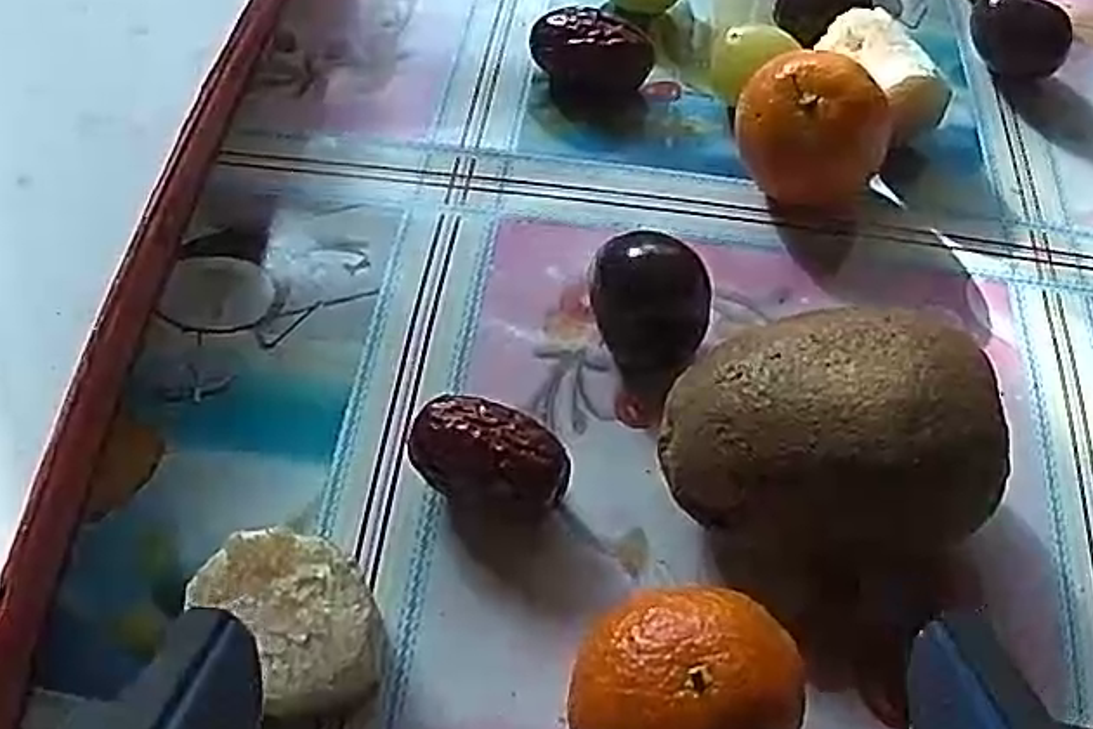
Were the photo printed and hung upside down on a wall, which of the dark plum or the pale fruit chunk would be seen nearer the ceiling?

The pale fruit chunk

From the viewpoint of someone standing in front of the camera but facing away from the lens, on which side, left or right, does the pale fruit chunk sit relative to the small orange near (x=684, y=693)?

Left

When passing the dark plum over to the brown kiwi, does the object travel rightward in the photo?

Yes

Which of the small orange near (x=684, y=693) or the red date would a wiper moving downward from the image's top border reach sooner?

The red date

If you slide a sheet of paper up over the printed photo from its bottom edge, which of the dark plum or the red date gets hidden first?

The red date

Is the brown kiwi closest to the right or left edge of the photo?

Right

